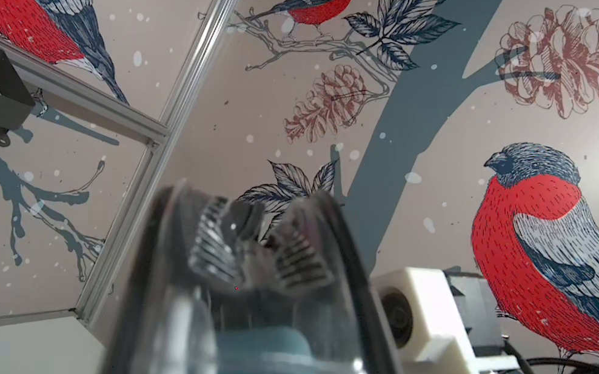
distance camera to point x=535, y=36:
69 cm
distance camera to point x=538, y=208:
66 cm
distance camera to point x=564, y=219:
65 cm
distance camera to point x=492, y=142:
69 cm
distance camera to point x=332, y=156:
76 cm
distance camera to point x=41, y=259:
73 cm
